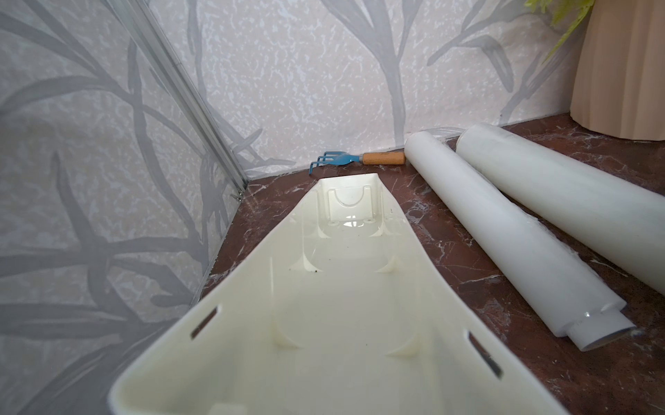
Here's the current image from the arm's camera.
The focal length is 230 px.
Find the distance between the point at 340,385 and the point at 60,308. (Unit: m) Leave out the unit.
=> 0.346
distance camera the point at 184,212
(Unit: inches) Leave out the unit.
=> 17.0
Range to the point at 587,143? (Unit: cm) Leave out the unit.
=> 36.0
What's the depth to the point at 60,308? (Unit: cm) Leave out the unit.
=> 25.5
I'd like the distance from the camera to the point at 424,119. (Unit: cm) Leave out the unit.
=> 48.3
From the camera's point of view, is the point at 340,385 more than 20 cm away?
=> no
